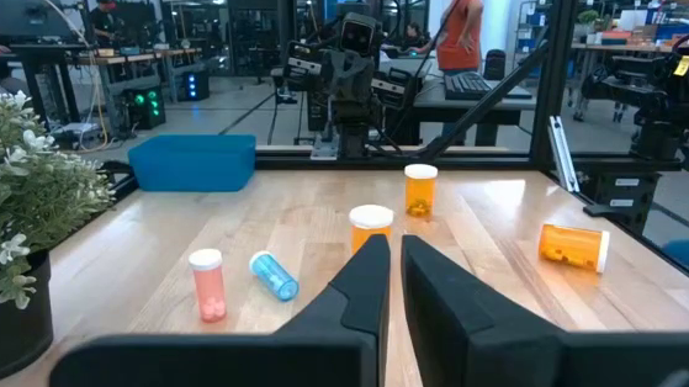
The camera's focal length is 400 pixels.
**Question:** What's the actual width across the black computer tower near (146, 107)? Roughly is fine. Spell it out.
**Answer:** Thirty-five centimetres.

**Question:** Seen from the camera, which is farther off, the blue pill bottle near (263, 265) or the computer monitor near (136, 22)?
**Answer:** The computer monitor.

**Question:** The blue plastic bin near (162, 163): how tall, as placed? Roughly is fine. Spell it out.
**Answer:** Seven centimetres.

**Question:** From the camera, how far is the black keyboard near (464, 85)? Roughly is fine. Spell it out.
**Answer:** One hundred twenty-one centimetres.

